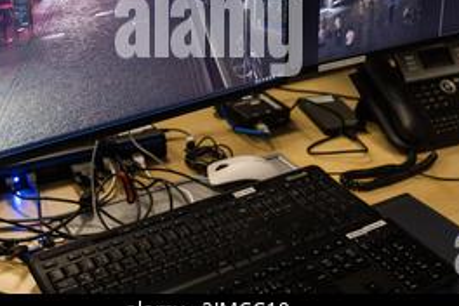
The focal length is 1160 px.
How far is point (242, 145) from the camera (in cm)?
157.0
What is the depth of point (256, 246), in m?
1.28
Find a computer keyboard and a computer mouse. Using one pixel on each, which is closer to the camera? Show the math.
Computer keyboard: pixel (249, 247), depth ≈ 128.2 cm
Computer mouse: pixel (242, 171), depth ≈ 145.8 cm
Depths: 128.2 < 145.8
Answer: computer keyboard
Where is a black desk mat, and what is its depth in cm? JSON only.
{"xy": [447, 251], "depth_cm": 132.6}
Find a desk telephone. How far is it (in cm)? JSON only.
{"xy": [430, 98], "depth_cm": 160.9}
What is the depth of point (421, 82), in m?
1.62
